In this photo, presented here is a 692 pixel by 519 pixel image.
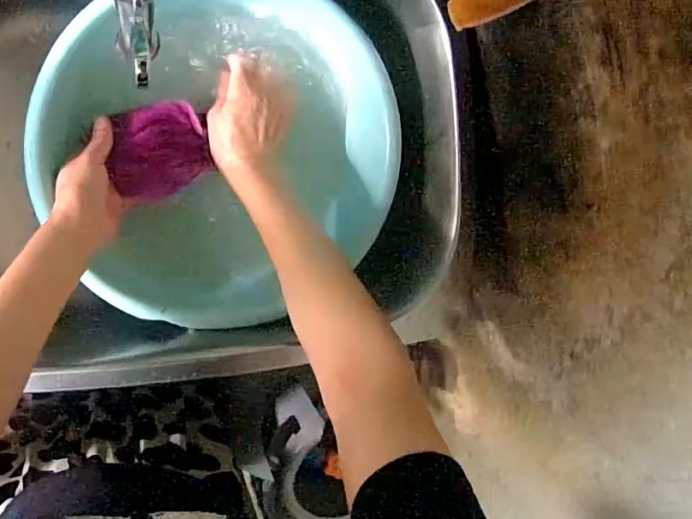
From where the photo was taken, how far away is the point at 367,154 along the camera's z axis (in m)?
0.510

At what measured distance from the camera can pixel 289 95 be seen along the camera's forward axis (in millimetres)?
493

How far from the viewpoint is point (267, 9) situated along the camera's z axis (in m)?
0.454

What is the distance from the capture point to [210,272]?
0.476m

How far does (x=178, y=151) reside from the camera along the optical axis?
467 mm

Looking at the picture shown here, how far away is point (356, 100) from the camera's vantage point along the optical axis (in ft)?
1.629

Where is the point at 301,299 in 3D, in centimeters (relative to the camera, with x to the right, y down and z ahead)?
(-3.4, 3.1, 40.7)

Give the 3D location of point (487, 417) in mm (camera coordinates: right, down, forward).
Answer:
(206, 215, 690)

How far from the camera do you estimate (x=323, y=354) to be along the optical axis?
385 mm

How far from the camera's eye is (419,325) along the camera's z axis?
1.713 ft

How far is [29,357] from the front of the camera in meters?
0.326
